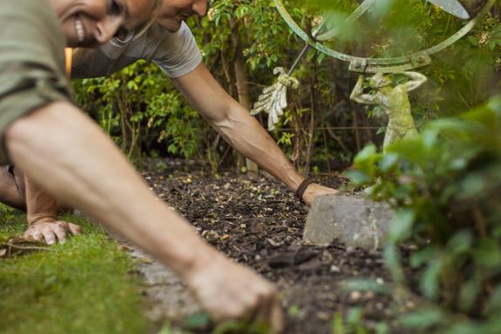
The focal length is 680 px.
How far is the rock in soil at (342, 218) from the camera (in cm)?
258.0
